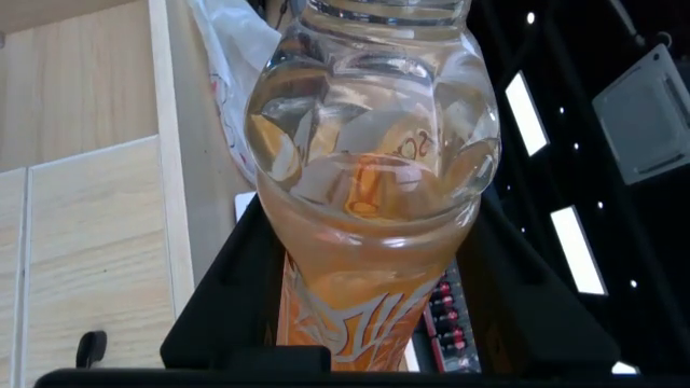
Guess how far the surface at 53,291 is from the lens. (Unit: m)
Roughly 0.265 meters.

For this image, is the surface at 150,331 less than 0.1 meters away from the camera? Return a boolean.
False

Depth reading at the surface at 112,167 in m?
Roughly 0.285 meters.

